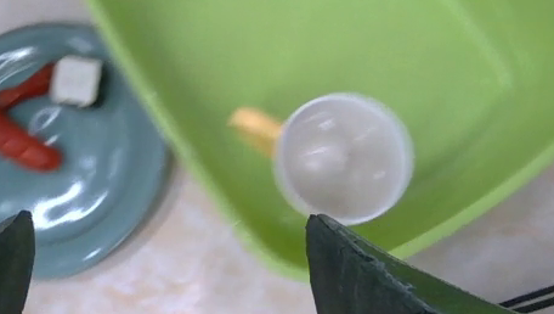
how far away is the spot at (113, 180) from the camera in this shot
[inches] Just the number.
17

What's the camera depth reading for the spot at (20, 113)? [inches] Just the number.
17

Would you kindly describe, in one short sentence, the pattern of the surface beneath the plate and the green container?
The surface has a mottled, marble-like pattern in pale beige and pinkish tones.

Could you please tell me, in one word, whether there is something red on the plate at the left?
Yes

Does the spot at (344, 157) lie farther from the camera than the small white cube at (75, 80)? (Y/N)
N

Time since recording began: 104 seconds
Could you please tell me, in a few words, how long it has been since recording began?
104 seconds

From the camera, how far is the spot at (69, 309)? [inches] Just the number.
16

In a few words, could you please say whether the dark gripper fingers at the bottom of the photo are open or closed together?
Open, spread apart

